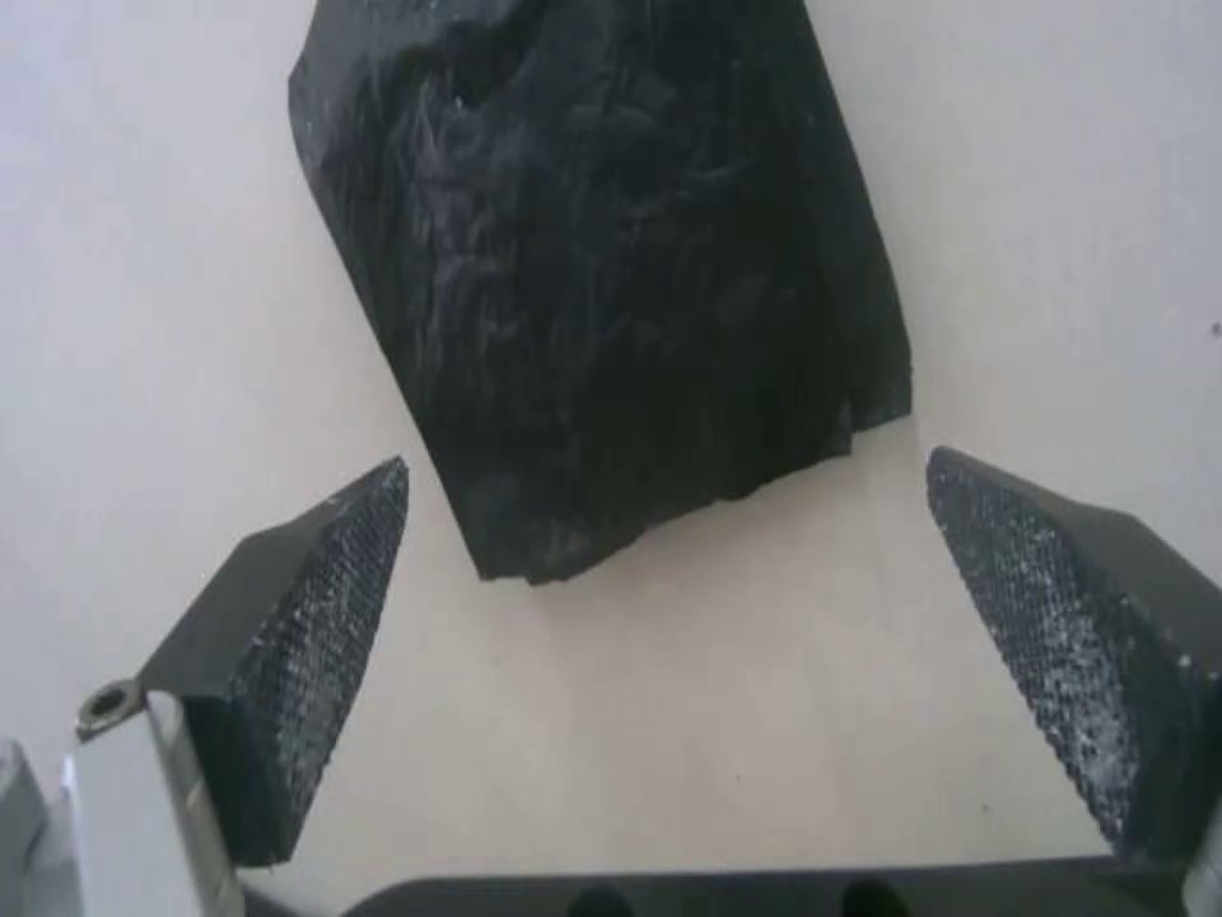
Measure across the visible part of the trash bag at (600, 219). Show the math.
True span ≈ 31.2 cm
Edge pixels: (369, 321), (839, 115)
Span in pixels = √((839 − 369)² + (321 − 115)²) = 513 px
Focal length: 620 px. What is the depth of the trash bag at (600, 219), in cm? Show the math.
Distance from the camera = focal length × true span / span in pixels = 620 × 31.2 / 513 = 37.7 cm
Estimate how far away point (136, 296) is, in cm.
52.7
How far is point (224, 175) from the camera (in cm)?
45.8
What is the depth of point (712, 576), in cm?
49.9
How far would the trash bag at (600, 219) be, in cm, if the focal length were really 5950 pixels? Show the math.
Distance from the camera = focal length × true span / span in pixels = 5950 × 31.2 / 513 = 361.9 cm
